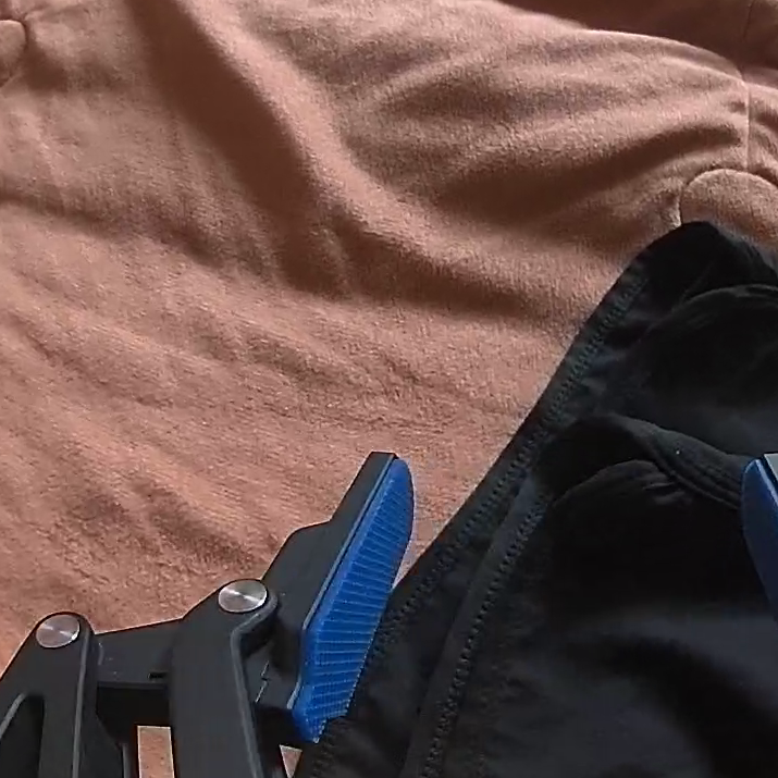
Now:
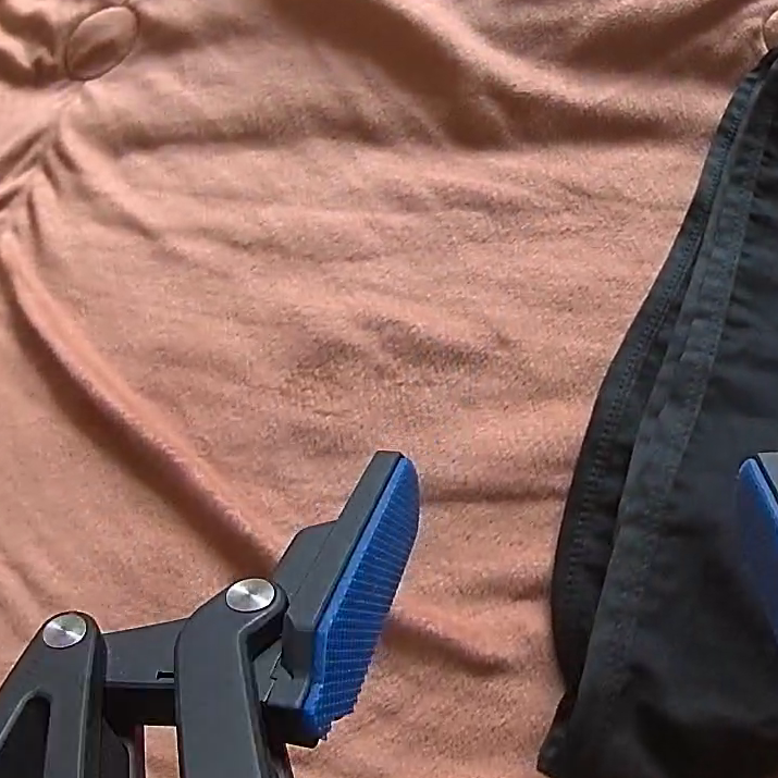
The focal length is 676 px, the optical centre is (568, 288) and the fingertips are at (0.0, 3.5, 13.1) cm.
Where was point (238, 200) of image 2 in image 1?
[56, 294]
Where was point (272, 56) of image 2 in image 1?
[131, 123]
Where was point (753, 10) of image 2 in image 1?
[675, 167]
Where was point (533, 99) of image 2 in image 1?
[382, 244]
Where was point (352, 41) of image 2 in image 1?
[210, 126]
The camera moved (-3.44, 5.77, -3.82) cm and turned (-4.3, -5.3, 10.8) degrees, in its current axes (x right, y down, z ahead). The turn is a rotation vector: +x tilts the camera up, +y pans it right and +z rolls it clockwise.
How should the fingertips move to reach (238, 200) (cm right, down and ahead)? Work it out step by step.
Match in image 1: (56, 294)
Lens distortion: too large to triangulate
Depth by eye ≈ 25.5 cm
Right of the camera ≈ -13.7 cm
Down from the camera ≈ -3.7 cm
From the fingertips = (right, down, depth) - fingertips = (-13.7, -3.7, 25.5) - (0.0, 3.5, 13.1) = (-13.7, -7.2, 12.4) cm
Would closing now pinch that exact spot? no
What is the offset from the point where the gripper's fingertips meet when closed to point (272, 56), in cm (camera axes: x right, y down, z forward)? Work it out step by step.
Match in image 1: (131, 123)
Lens distortion: too large to triangulate
Depth by eye ≈ 29.3 cm
Right of the camera ≈ -14.5 cm
Down from the camera ≈ -11.4 cm
From the fingertips = (right, down, depth) - fingertips = (-14.5, -11.4, 29.3) - (0.0, 3.5, 13.1) = (-14.5, -14.9, 16.2) cm
Would closing now pinch that exact spot? no
